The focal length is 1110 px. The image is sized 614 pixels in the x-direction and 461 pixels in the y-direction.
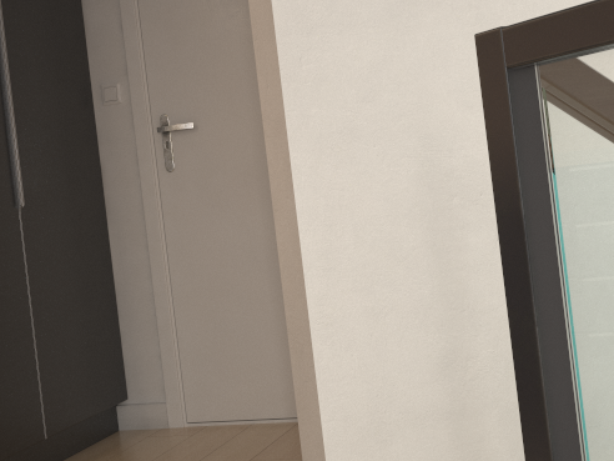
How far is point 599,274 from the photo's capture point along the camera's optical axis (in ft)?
4.11

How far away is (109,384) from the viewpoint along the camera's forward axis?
408cm

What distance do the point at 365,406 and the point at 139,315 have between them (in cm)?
198

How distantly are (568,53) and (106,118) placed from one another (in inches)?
123

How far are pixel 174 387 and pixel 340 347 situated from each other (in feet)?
6.37

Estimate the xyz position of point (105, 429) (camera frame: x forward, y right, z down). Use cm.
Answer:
(412, -75, 73)

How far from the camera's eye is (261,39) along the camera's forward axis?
2322 mm

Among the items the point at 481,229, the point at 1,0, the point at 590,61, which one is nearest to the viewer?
the point at 590,61

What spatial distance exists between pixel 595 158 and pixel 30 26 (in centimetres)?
291

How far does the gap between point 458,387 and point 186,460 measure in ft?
4.70

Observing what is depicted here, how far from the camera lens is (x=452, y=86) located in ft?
8.08

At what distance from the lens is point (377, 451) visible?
236 cm

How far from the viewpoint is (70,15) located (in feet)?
13.3

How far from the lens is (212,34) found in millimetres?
4000

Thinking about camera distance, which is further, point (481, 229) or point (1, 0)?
point (1, 0)

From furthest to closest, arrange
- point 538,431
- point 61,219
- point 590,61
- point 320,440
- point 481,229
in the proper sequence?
point 61,219 > point 481,229 > point 320,440 > point 538,431 > point 590,61

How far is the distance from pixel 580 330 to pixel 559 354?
6 centimetres

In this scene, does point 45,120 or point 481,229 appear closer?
point 481,229

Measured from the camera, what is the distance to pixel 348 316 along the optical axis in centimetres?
233

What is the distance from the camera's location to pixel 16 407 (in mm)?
3493

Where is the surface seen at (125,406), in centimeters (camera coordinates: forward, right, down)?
(420, -69, 67)

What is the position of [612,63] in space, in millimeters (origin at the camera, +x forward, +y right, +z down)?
(1193, 327, -180)
